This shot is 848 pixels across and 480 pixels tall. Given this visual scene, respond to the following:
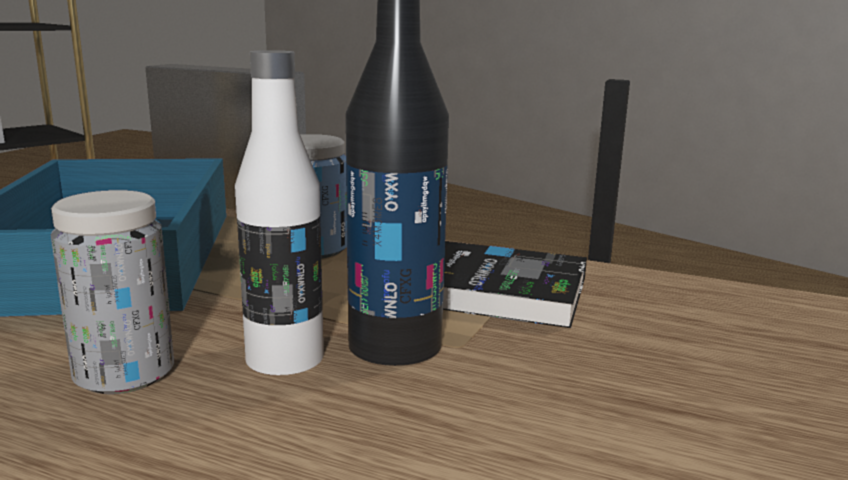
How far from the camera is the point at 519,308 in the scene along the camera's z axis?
2.076 feet

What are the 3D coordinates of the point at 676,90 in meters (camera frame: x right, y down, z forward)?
(1.262, -0.747, 3.609)

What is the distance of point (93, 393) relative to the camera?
0.506 meters

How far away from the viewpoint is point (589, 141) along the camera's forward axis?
400.8 centimetres

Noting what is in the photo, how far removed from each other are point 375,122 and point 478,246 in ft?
0.948

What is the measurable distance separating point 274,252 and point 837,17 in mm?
3301

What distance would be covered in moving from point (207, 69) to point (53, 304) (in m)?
1.689

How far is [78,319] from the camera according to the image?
483 millimetres

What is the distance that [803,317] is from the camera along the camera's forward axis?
0.659m

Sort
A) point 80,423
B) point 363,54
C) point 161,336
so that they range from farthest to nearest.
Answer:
1. point 363,54
2. point 161,336
3. point 80,423

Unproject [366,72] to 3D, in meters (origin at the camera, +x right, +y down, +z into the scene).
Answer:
(-0.041, -0.118, 0.508)

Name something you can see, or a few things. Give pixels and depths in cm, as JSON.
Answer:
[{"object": "bottle", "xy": [279, 228], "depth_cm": 50.2}]

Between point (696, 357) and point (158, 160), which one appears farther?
point (158, 160)

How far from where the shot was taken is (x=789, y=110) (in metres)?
3.269

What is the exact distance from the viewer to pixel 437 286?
0.551 metres

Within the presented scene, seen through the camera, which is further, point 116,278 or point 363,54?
point 363,54

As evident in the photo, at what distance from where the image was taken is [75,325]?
0.485m

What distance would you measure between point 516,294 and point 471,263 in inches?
3.35
